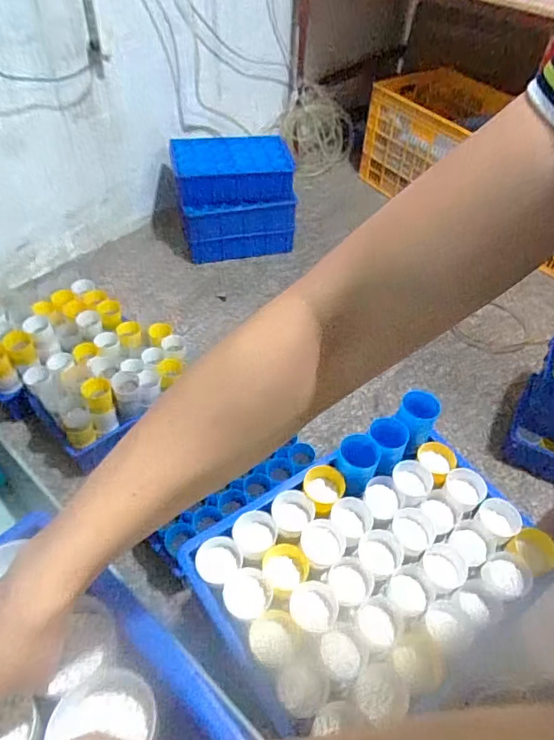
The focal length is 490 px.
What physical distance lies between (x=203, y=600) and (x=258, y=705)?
0.460 feet

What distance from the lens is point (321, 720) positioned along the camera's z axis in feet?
1.84

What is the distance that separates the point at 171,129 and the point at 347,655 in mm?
1702

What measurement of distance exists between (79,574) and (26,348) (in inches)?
43.11

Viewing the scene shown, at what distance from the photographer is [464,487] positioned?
30.31 inches

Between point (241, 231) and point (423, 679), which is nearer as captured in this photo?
point (423, 679)

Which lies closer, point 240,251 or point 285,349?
point 285,349

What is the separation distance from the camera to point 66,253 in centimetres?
168.7

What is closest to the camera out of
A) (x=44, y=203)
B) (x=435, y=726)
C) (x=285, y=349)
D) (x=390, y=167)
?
(x=435, y=726)

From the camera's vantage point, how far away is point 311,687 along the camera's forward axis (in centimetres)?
58.2

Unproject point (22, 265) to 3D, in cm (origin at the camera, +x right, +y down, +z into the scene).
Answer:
(-80.2, -32.6, 159.1)

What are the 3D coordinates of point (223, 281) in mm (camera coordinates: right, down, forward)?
(-180, -299, 1690)

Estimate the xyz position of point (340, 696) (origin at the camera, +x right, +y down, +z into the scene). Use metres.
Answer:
(0.077, 0.397, 0.577)

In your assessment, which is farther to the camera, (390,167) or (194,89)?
(390,167)

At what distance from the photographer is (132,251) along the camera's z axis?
5.618 feet

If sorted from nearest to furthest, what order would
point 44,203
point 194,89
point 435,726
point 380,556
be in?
point 435,726 < point 380,556 < point 44,203 < point 194,89

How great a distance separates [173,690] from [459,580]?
0.48 meters

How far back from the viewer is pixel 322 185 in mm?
2196

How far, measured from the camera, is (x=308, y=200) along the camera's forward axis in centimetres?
200.1

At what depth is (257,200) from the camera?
1705mm

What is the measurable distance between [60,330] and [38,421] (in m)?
0.24

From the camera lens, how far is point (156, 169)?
1782mm

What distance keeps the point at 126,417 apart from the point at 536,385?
38.81 inches
